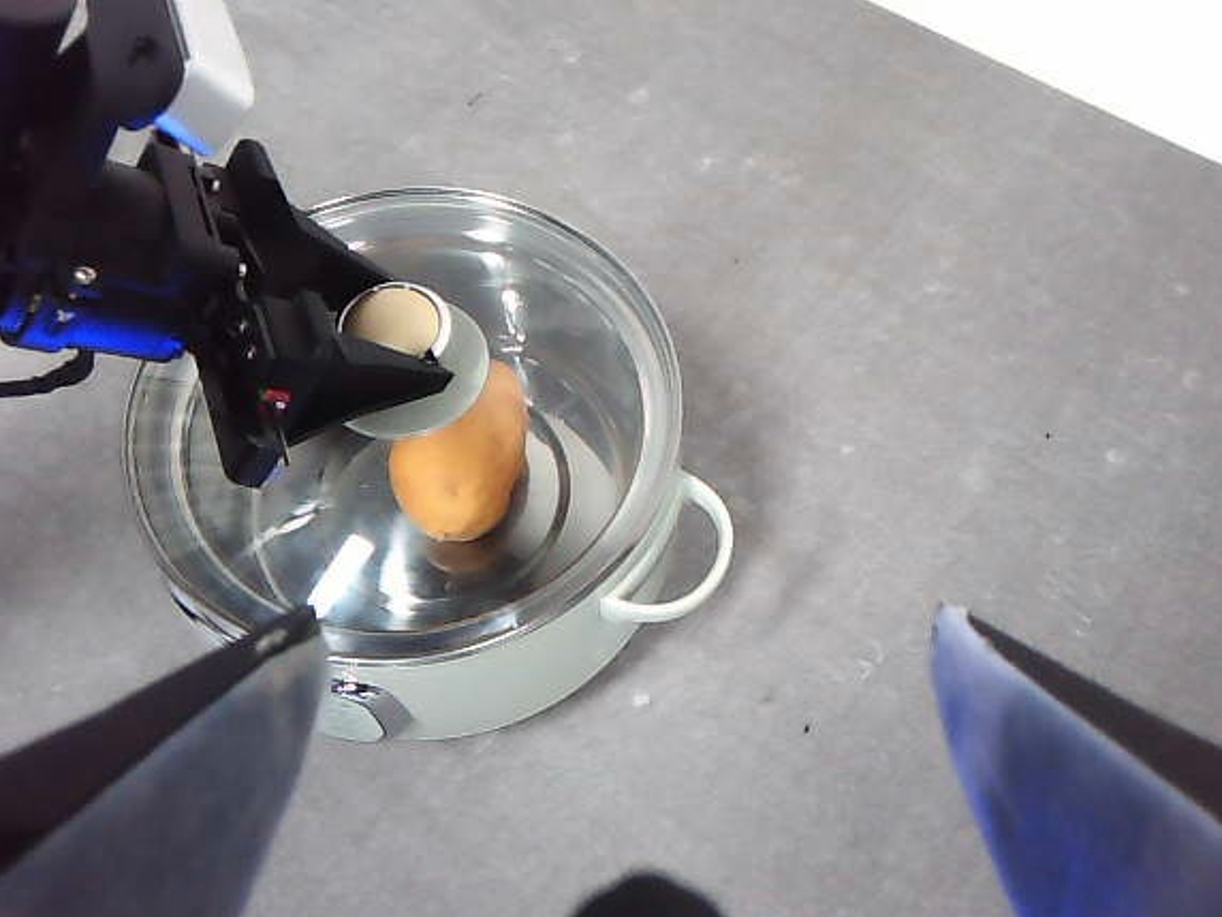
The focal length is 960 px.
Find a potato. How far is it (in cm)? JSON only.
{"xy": [451, 475], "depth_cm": 44.9}
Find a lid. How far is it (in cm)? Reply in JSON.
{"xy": [323, 535], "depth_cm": 49.8}
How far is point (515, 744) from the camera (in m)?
0.488
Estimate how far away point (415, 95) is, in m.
0.708
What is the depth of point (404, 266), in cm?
48.1
